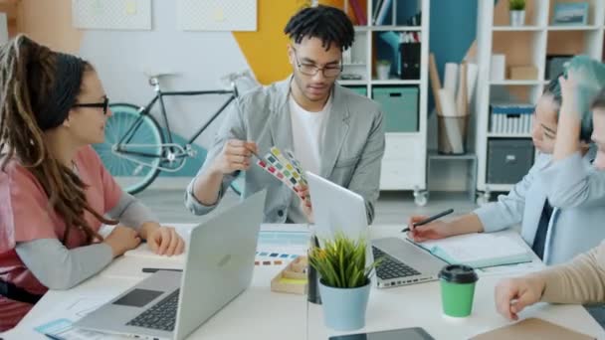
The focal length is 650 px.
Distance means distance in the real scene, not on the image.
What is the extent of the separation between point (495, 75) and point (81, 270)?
3469mm

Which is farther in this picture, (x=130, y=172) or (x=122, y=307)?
(x=130, y=172)

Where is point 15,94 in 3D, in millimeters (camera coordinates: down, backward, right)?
(-173, -1505, -662)

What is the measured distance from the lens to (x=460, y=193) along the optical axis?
4.73 metres

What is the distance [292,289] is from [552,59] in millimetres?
3583

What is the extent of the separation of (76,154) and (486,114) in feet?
10.3

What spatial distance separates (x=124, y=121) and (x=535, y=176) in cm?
356

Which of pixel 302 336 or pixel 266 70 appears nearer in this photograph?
pixel 302 336

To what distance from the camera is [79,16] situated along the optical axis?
466cm

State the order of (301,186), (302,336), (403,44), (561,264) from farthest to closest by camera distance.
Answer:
1. (403,44)
2. (301,186)
3. (561,264)
4. (302,336)

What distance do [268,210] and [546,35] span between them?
9.51 feet

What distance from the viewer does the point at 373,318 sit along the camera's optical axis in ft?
4.20

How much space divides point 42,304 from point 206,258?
42cm

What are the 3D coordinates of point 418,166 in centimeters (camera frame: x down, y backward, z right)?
(-2, -443, 79)

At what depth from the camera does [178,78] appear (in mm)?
4734

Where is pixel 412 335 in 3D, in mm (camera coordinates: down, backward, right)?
(302, -1189, 200)

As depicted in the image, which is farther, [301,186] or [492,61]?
[492,61]

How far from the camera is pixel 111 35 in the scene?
468 cm

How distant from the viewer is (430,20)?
4.54 m

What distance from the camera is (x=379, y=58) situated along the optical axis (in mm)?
4629

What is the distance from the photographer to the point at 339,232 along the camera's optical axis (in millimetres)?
1344

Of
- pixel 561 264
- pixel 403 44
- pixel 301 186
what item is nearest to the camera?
pixel 561 264

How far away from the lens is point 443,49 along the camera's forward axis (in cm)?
459
